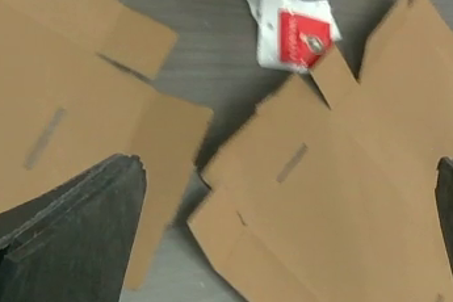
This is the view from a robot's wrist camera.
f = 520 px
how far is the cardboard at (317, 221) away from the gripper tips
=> 425 mm.
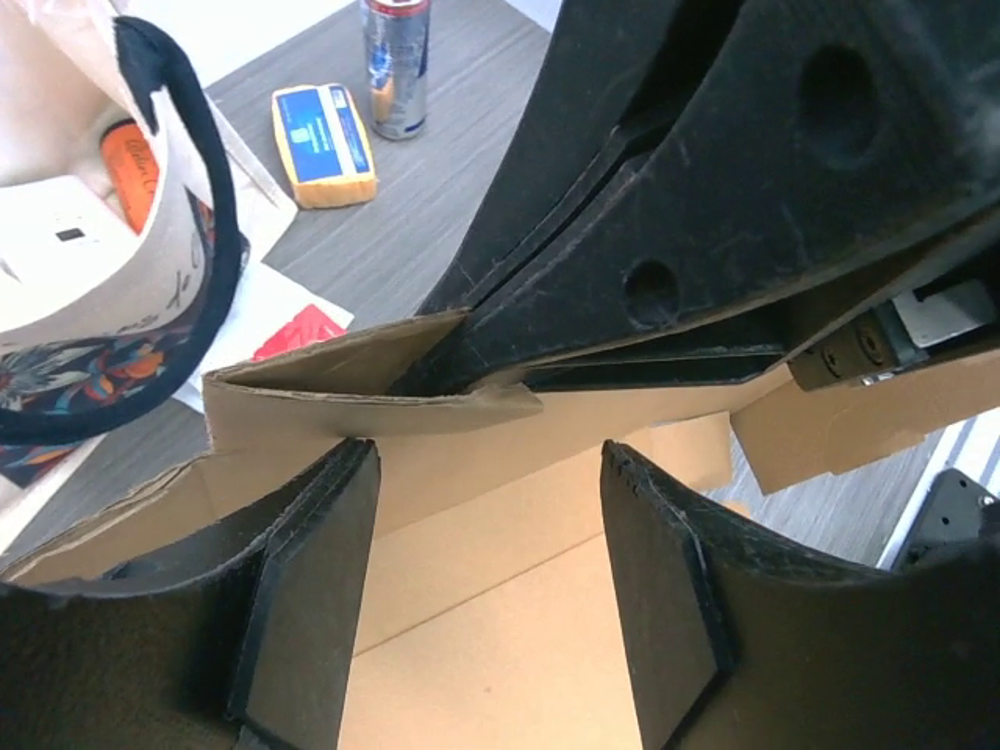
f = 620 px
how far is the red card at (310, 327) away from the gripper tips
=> 357 mm.
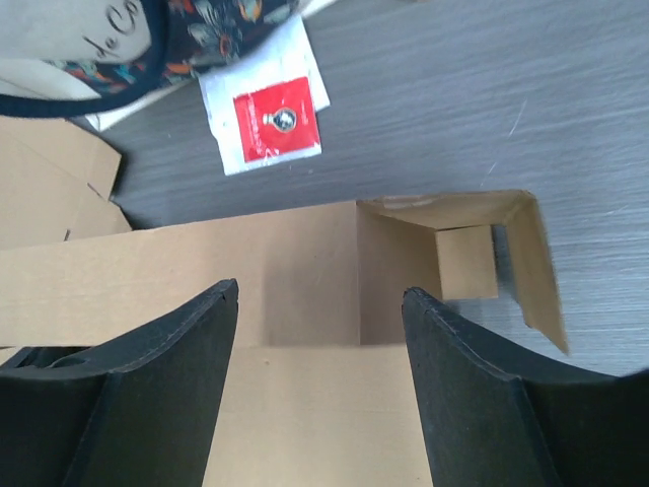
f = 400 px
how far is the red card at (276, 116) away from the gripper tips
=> 265 mm.
